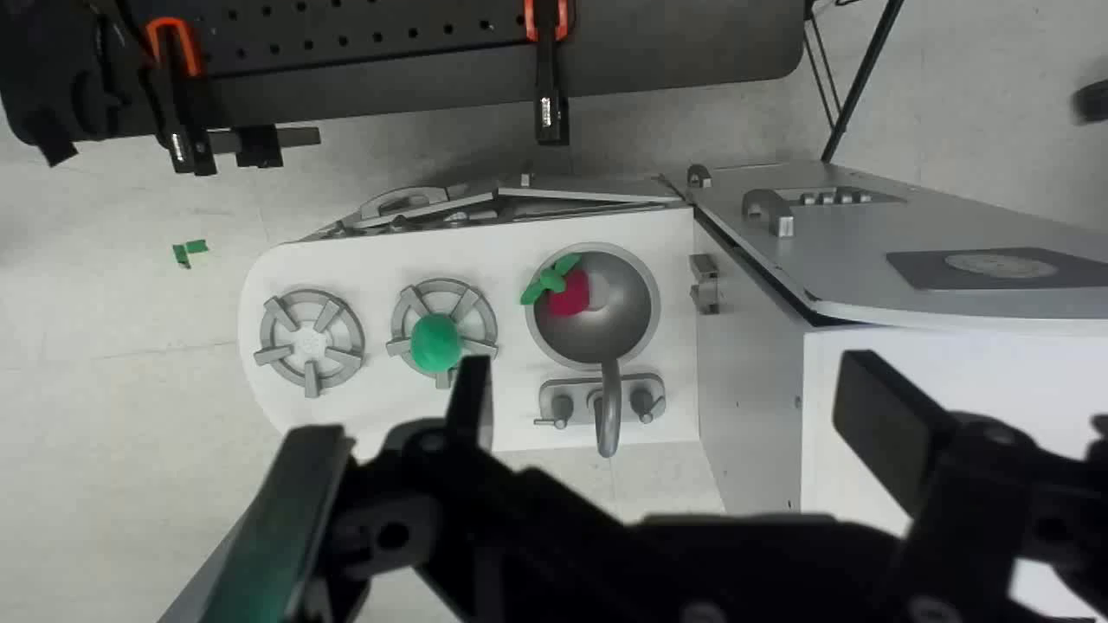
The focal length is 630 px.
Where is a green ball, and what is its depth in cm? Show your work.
Location: (436, 343)
Edge pixels: (429, 314), (441, 373)
Apparent size = sqrt((441 - 429)^2 + (373 - 314)^2) = 60 px
True size: about 6.9 cm
Distance from the camera = focal length * true size / apparent size = 630 * 6.9 / 60 = 72.5 cm
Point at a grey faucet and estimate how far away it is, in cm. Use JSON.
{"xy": [608, 402], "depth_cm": 62.7}
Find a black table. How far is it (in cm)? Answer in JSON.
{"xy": [389, 86], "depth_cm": 54.5}
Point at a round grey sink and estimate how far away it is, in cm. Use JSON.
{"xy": [628, 333], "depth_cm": 77.4}
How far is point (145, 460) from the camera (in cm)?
146.6
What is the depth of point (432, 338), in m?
0.71
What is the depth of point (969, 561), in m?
0.08
